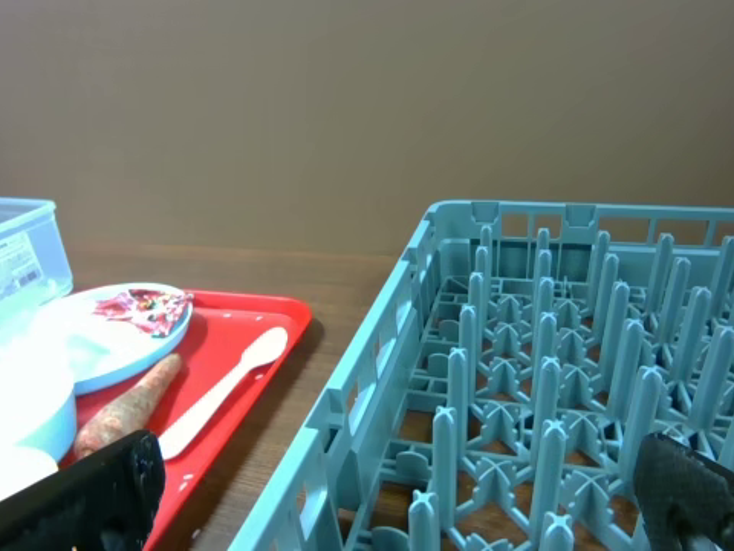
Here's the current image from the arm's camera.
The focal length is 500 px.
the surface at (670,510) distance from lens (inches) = 3.2
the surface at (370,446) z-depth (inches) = 11.6
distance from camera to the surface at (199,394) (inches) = 16.4
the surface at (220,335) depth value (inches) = 19.6
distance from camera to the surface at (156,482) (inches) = 3.8
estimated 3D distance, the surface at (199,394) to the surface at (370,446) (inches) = 7.2
